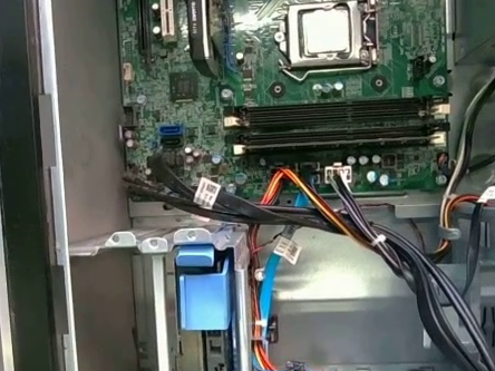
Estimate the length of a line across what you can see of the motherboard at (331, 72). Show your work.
True span ≈ 24.4 cm
Opposite edges: (122, 72), (447, 72)
Span in the image = 447 - 122 = 325 px
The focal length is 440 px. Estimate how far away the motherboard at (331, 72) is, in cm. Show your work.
Distance from the camera = focal length · true span / span in the image = 440 · 24.4 / 325 = 33.0 cm
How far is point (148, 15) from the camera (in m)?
0.335
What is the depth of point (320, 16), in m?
0.325
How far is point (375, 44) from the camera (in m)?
0.325
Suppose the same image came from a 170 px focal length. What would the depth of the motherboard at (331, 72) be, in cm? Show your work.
Distance from the camera = focal length · true span / span in the image = 170 · 24.4 / 325 = 12.8 cm
